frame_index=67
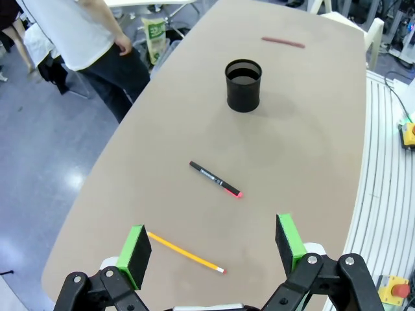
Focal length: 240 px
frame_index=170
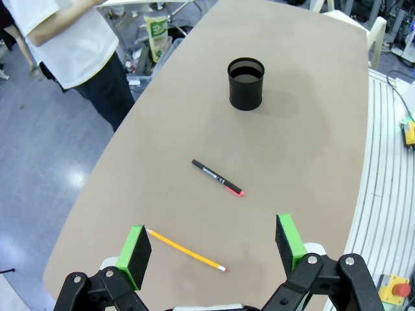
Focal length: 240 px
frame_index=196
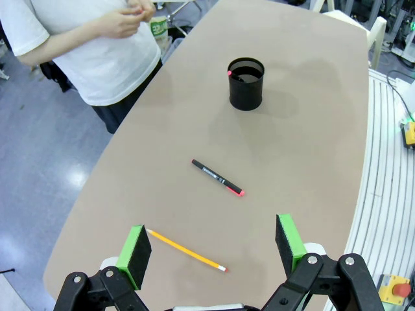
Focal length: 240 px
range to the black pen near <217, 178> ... 49.0 cm
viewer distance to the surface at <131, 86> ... 76.1 cm
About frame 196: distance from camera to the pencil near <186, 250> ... 43.6 cm
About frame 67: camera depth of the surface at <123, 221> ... 48.1 cm
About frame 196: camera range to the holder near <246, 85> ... 48.2 cm
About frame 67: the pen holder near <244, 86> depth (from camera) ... 48.0 cm
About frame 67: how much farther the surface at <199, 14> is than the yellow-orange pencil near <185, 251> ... 190.0 cm
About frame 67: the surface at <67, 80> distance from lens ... 219.6 cm
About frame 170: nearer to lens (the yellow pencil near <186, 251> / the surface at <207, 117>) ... the yellow pencil near <186, 251>
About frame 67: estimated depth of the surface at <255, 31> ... 70.1 cm
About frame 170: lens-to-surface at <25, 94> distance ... 228.8 cm
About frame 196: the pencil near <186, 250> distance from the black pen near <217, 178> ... 16.1 cm
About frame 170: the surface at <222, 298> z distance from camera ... 39.3 cm
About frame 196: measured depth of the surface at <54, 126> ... 193.1 cm
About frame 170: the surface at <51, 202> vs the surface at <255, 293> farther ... the surface at <51, 202>
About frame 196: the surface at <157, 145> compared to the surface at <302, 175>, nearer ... the surface at <302, 175>
